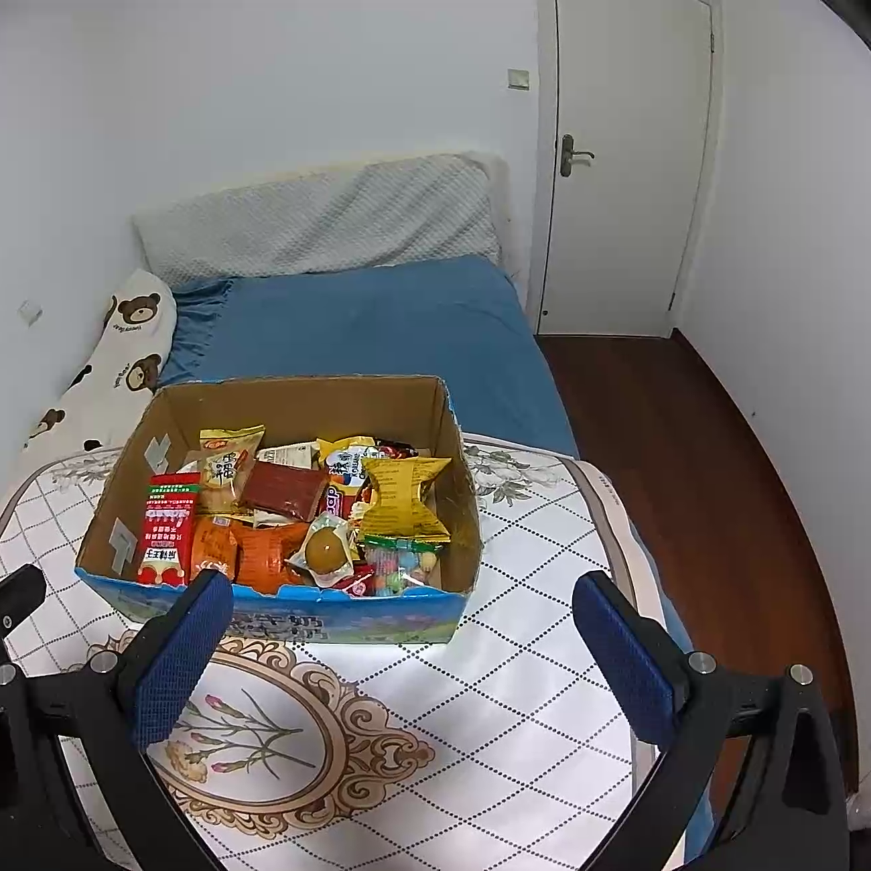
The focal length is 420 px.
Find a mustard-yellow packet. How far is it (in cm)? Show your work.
Pixel: (398, 512)
Opposite edges: (404, 537), (405, 459)
Size in pixels = sqrt((405 - 404)^2 + (537 - 459)^2) = 78 px
True size ≈ 7.2 cm
Distance from the camera = focal length * true size / size in pixels = 420 * 7.2 / 78 = 38.8 cm
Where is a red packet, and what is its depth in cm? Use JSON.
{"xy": [171, 494], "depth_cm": 36.5}
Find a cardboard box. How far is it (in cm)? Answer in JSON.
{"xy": [297, 409], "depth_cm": 46.2}
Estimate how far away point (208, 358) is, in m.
1.216
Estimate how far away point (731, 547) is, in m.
1.096
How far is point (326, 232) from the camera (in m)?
1.442
